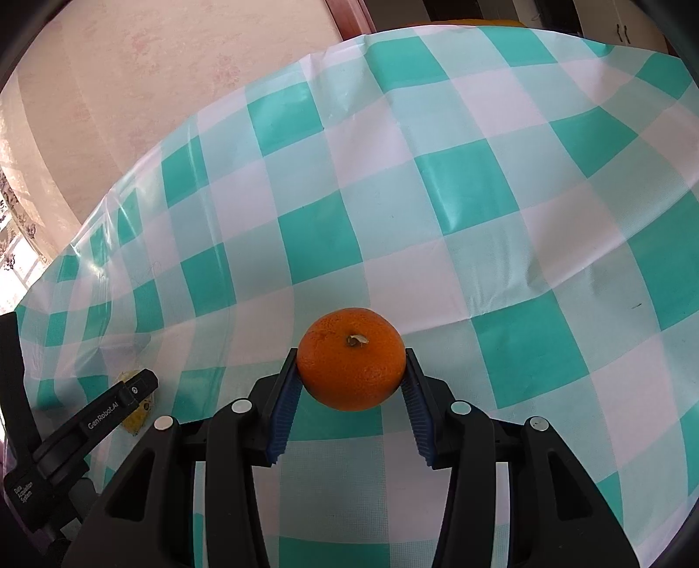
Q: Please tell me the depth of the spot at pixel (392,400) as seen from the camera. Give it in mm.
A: about 127 mm
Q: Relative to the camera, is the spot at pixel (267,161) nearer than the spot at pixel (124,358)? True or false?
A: true
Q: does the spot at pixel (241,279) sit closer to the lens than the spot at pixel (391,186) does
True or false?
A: false
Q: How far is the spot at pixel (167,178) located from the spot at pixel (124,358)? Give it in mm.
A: about 215 mm
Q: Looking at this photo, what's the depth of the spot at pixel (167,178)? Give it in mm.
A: about 209 mm
